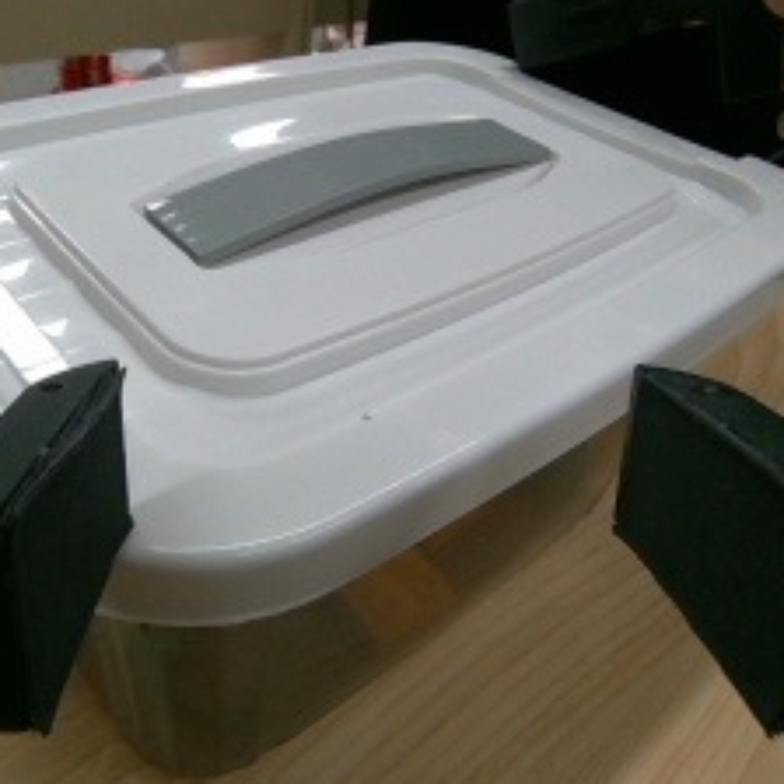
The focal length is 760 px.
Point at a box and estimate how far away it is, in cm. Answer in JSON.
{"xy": [376, 250], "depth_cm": 18.1}
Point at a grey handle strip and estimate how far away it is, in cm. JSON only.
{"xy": [264, 201], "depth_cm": 18.5}
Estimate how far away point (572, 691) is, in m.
0.236
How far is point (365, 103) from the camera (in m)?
0.264
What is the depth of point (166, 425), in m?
0.121
